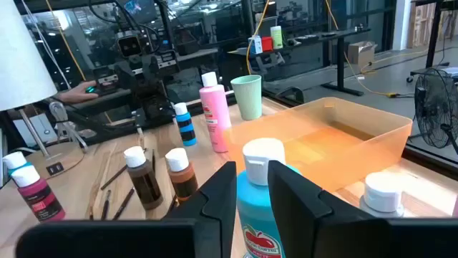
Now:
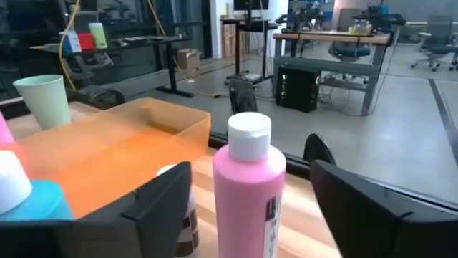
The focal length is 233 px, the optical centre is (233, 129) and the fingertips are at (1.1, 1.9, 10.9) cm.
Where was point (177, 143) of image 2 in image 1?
[367, 149]
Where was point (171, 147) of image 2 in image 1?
[360, 152]
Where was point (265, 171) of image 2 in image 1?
out of view
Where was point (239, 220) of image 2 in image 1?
out of view
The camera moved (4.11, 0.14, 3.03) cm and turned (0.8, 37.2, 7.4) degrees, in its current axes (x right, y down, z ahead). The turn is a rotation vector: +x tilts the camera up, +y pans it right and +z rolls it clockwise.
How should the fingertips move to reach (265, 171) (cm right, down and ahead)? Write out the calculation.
Match in image 1: out of view, so can't triangulate
Depth by eye: about 13.9 cm
Right of the camera = (x - centre x) * depth / focal length = (265 - 233) * 13.9 / 233 = 1.9 cm
Down from the camera = (y - centre y) * depth / focal length = (171 - 129) * 13.9 / 233 = 2.5 cm
From the fingertips = (right, down, depth) - fingertips = (1.9, 2.5, 13.9) - (1.1, 1.9, 10.9) = (0.8, 0.6, 3.0) cm
Is that point where the fingertips would close? no
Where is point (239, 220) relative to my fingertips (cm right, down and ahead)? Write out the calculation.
Match in image 1: out of view, so can't triangulate
Depth by eye: about 15.1 cm
Right of the camera = (x - centre x) * depth / focal length = (239 - 233) * 15.1 / 233 = 0.4 cm
Down from the camera = (y - centre y) * depth / focal length = (220 - 129) * 15.1 / 233 = 5.9 cm
From the fingertips = (right, down, depth) - fingertips = (0.4, 5.9, 15.1) - (1.1, 1.9, 10.9) = (-0.7, 4.0, 4.2) cm
Is that point where the fingertips would close? no
